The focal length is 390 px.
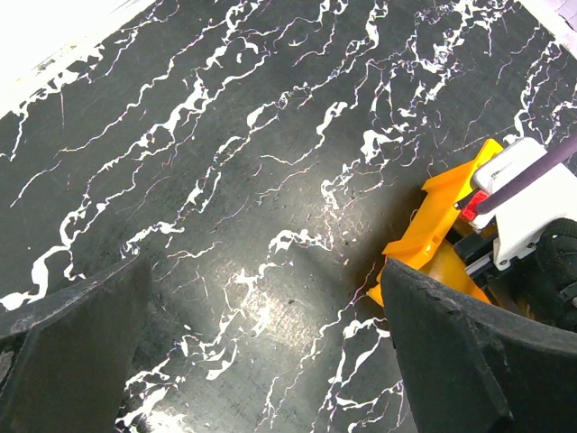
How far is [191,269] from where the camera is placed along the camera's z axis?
335 millimetres

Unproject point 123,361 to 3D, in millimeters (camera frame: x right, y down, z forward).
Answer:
(-53, 47, 122)

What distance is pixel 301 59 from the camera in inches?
16.47

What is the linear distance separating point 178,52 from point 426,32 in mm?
307

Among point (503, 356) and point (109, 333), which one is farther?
point (109, 333)

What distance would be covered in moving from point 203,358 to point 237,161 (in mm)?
180

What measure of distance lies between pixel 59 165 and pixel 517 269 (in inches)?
14.36

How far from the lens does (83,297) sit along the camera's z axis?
9.8 cm

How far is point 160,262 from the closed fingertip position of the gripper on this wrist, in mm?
205

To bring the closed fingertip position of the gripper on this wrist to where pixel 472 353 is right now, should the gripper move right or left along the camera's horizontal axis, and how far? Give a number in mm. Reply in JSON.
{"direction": "right", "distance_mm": 49}

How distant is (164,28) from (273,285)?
0.270m

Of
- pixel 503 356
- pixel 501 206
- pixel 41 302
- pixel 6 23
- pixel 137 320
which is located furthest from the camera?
pixel 6 23

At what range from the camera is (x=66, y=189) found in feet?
1.034

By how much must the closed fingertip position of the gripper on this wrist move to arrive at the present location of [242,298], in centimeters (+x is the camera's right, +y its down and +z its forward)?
(-3.1, 5.3, 19.5)

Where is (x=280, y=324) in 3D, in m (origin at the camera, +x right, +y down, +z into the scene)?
(-0.007, 0.097, 0.350)

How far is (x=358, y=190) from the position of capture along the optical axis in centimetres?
40.6

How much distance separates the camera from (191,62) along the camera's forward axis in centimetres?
37.6

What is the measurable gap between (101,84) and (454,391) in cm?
36.4

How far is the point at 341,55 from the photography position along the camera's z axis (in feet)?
1.431

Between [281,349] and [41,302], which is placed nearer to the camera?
[41,302]

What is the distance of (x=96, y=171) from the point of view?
0.326 metres

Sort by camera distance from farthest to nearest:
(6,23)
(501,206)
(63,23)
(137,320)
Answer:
(63,23) → (6,23) → (501,206) → (137,320)

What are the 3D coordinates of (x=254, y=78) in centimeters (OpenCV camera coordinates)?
(-3.5, -14.0, 39.5)

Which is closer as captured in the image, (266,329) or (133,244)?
(133,244)

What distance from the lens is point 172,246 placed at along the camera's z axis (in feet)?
1.094

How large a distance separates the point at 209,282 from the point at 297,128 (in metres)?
0.177

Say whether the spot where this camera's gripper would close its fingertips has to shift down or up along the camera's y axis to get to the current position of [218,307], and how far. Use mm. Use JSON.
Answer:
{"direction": "down", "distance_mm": 59}
